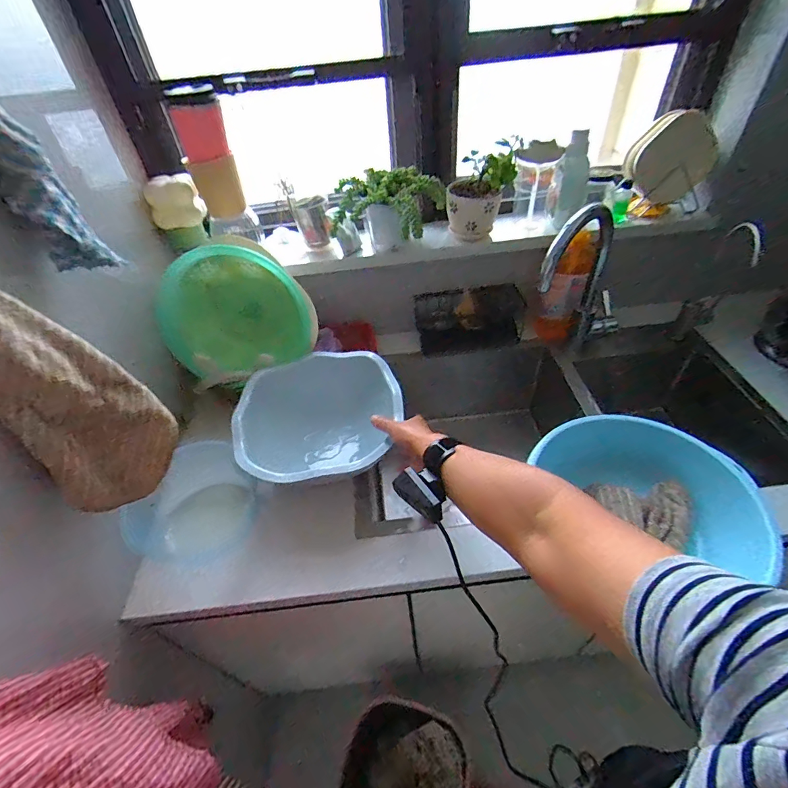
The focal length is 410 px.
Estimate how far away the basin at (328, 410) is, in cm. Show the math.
Endpoints: (231, 418), (404, 418)
Physical size ≈ 29.7 cm
Size in the image = 404 - 231 = 173 px
Depth = focal length · physical size / size in the image = 410 · 29.7 / 173 = 70.4 cm
